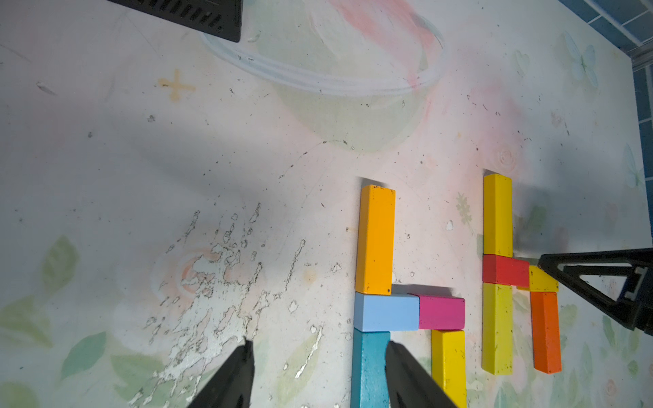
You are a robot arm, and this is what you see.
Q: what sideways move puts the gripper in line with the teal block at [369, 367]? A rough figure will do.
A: right: 4 cm
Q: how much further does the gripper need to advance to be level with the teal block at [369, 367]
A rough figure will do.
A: 5 cm
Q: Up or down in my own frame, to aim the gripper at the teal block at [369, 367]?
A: down
